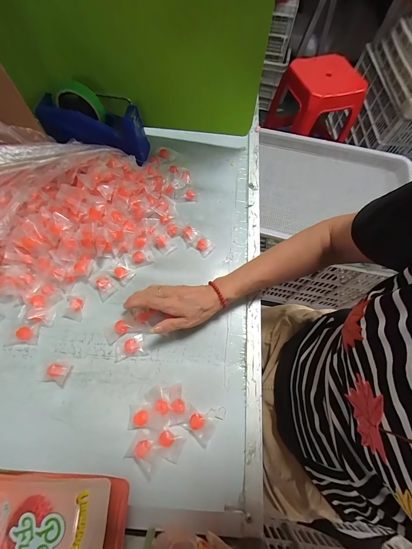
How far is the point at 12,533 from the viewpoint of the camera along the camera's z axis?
9.09 inches

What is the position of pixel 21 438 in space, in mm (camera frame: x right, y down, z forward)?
(-259, 232, 290)

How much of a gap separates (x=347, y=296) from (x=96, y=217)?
102.2cm

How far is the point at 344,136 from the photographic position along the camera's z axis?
1514 millimetres

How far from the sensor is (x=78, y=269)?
0.399 metres

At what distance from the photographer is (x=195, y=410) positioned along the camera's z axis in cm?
32.0

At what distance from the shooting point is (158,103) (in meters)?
0.530

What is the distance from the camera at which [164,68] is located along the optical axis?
0.427 metres

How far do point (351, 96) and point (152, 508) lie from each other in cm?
185.8

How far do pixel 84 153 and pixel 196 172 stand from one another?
9.10 inches

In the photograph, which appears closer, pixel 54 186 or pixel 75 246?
pixel 75 246

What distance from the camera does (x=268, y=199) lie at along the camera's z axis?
834mm

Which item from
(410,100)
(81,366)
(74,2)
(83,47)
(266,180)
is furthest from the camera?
(410,100)

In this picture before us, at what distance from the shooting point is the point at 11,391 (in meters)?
0.320

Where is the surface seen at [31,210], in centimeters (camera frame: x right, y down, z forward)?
(-32.1, -11.5, 41.0)

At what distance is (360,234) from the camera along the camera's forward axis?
27.6cm

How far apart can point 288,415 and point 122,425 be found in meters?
0.275

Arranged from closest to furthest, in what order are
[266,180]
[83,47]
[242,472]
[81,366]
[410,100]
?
1. [242,472]
2. [81,366]
3. [83,47]
4. [266,180]
5. [410,100]

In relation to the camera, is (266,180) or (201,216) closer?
(201,216)

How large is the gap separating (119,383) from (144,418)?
66 millimetres

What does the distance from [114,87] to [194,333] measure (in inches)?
23.00

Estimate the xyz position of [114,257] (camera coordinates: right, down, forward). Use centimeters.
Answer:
(-17.6, -3.1, 42.5)

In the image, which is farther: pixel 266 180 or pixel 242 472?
pixel 266 180
